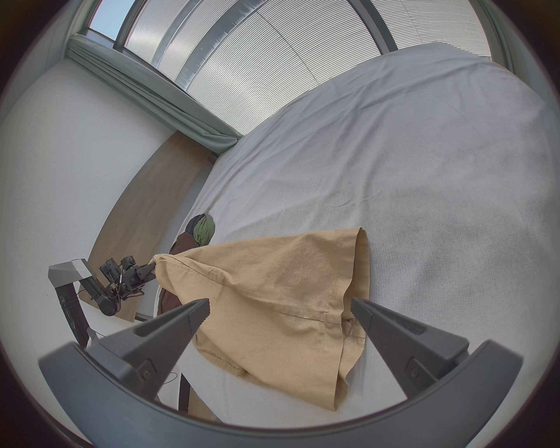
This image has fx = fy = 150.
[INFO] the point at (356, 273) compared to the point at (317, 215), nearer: The point at (356, 273).
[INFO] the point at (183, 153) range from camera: 108.5 cm.
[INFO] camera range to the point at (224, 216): 52.7 cm.
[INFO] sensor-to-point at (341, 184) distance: 25.1 cm.
